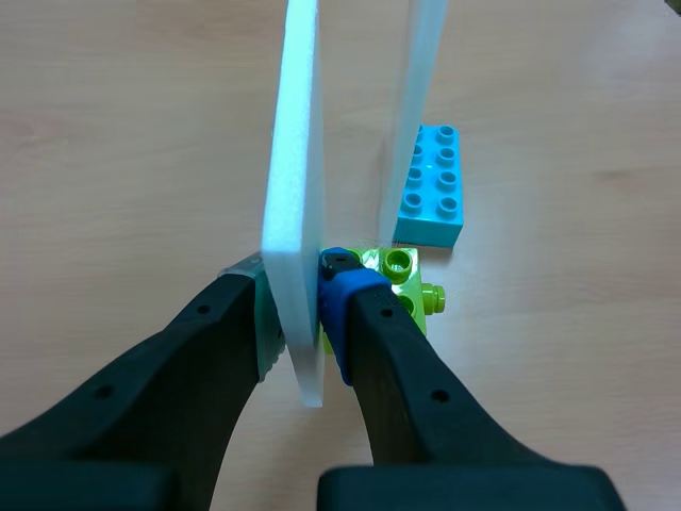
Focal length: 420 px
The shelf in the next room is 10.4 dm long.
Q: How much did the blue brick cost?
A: I can't tell the brick's price from a photo.
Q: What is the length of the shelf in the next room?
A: 10.4 dm
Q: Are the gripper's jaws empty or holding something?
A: Holding something
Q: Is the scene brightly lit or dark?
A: Brightly lit
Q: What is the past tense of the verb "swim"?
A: Swam
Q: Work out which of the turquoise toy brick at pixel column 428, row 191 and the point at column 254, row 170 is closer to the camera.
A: The turquoise toy brick at pixel column 428, row 191.
